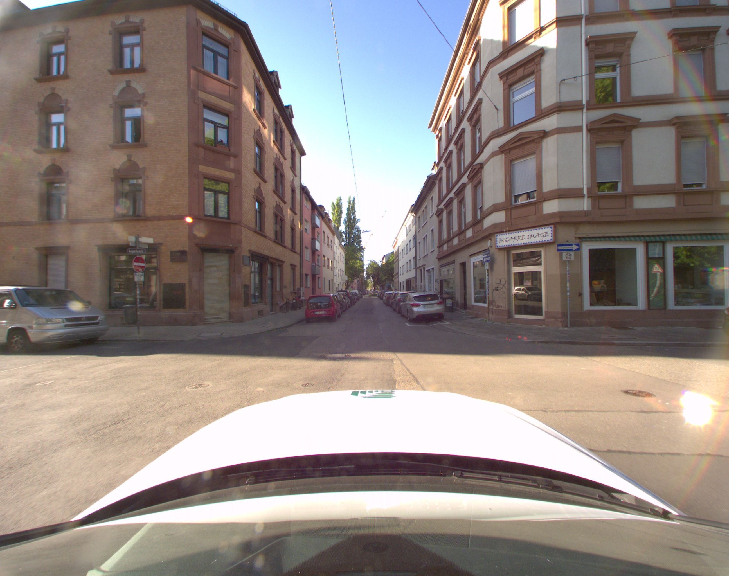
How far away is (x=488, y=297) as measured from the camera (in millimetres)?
12295

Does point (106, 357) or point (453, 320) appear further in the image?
point (453, 320)

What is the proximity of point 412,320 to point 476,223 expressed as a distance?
19.9 ft

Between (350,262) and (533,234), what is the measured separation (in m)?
69.5

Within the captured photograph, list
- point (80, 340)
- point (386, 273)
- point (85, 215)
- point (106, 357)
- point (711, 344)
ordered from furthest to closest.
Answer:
point (386, 273) → point (85, 215) → point (80, 340) → point (711, 344) → point (106, 357)

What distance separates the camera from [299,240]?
81.2 feet

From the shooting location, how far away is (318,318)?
46.7 feet

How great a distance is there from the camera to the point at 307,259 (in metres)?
28.5

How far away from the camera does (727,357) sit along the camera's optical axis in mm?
5912

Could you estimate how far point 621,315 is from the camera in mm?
10126

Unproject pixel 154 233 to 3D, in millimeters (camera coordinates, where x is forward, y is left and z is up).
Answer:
(12108, 9560, 2319)

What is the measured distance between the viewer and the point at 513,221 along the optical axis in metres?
11.5

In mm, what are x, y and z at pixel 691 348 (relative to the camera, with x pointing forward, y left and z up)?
(7140, -8421, -1592)

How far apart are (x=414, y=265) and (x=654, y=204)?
2535 centimetres

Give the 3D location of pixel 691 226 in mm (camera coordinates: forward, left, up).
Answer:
(9988, -11782, 2170)

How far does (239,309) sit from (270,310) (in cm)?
375

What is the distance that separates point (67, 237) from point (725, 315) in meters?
24.1

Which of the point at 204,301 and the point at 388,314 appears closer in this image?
the point at 204,301

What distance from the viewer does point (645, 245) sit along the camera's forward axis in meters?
10.1

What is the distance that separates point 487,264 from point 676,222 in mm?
6499

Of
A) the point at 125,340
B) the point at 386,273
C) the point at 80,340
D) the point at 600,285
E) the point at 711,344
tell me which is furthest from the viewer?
the point at 386,273

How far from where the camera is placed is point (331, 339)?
8590 millimetres

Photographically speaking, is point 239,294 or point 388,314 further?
point 388,314
